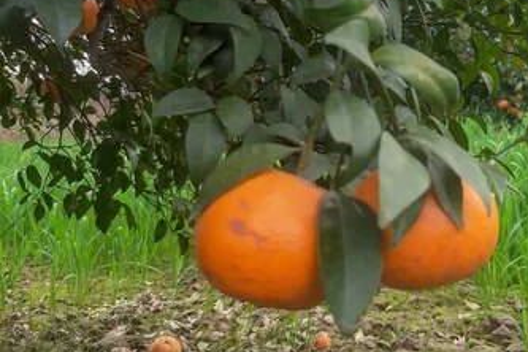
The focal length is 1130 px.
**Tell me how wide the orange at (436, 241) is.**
Approx. 62 mm

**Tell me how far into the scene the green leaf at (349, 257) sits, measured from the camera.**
Approx. 570 mm

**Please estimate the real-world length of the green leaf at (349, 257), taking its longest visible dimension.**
Approx. 69 mm

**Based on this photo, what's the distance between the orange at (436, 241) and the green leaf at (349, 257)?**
Approx. 66 mm

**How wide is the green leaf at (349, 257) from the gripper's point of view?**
Approx. 32 mm

